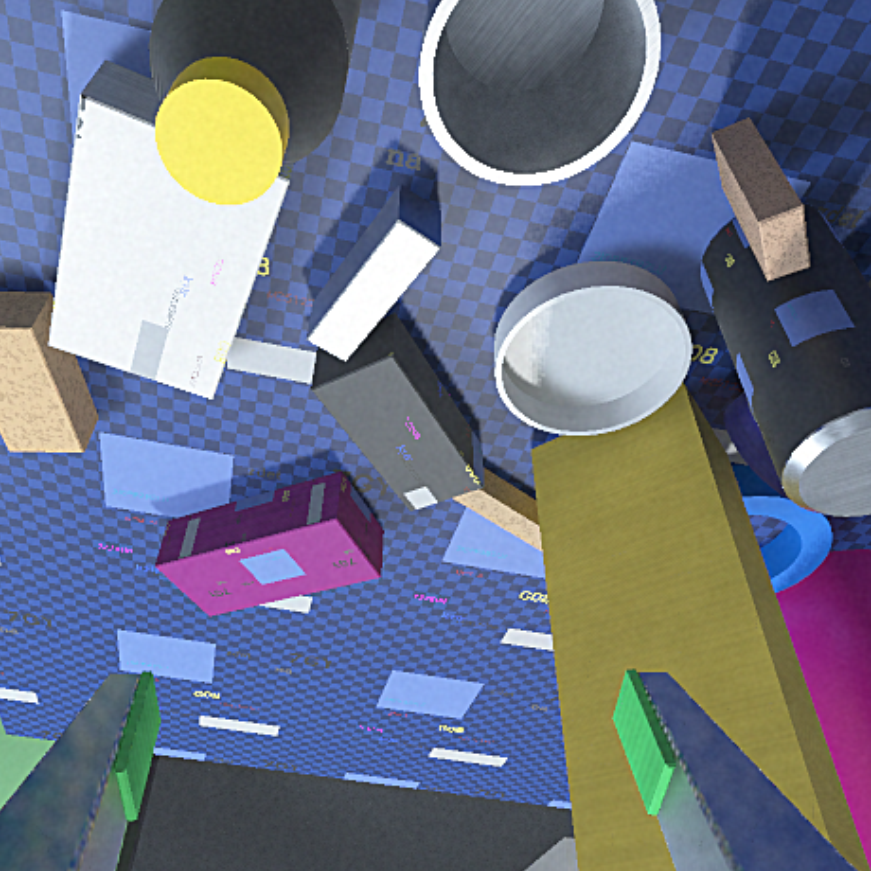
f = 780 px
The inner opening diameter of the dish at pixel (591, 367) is 85 mm.
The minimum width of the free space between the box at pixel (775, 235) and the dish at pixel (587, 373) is 45 mm.
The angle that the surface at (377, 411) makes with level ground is 0°.
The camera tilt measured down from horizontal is 46°.
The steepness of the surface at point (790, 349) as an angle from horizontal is 90°.
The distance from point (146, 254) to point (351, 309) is 89 mm.
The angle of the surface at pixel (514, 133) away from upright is 3°.
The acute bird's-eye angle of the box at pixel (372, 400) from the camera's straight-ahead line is 27°.
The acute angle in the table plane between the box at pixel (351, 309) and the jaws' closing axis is 58°.
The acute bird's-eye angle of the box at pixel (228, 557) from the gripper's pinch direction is 27°.
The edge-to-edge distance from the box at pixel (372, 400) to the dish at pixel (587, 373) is 30 mm.
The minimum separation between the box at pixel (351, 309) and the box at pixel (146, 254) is 31 mm.
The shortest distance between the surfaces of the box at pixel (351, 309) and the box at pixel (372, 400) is 5 mm.
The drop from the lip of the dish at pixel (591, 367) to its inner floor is 19 mm.
